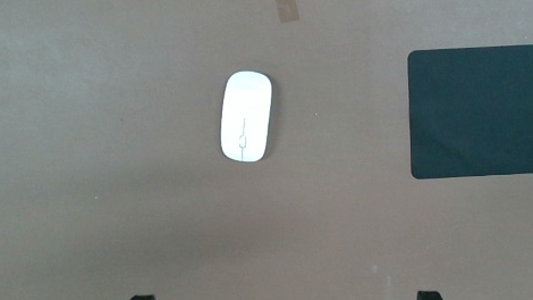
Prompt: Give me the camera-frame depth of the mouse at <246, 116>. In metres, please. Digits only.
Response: 0.552

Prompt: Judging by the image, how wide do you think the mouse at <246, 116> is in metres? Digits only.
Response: 0.061

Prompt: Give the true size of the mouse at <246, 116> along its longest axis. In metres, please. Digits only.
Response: 0.115

